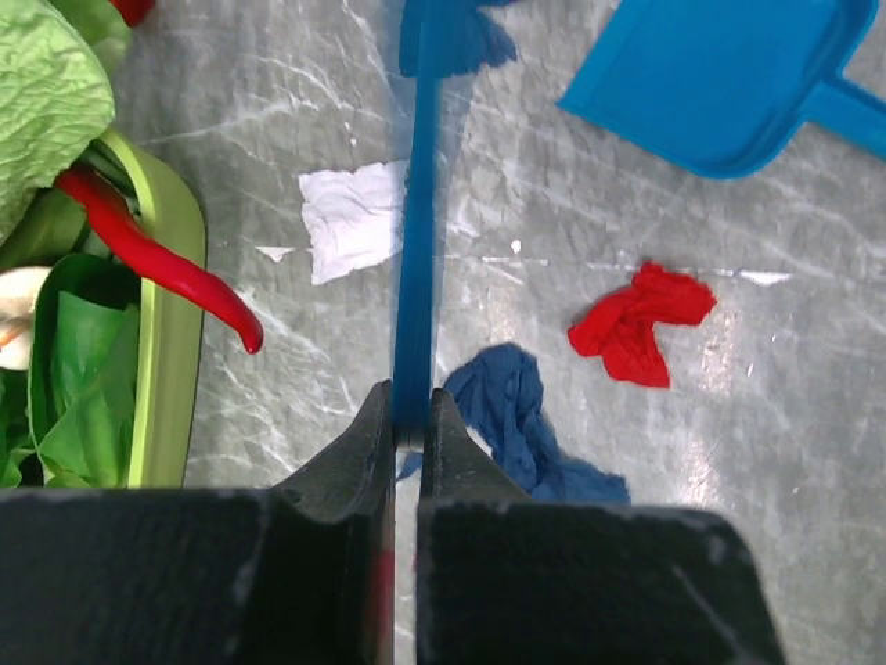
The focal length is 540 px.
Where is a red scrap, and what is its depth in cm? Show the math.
Pixel: (659, 297)
Opposite edges: (609, 374), (667, 271)
Apparent size = sqrt((667 - 609)**2 + (374 - 271)**2) = 118 px
Real size ~ 6.7 cm
Depth = focal length * real size / apparent size = 540 * 6.7 / 118 = 30.7 cm
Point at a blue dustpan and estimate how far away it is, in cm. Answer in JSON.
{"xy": [709, 83], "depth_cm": 28.8}
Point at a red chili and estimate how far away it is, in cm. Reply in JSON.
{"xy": [112, 222], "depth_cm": 28.1}
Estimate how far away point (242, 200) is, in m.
0.365
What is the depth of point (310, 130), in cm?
34.5
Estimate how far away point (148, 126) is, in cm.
37.1
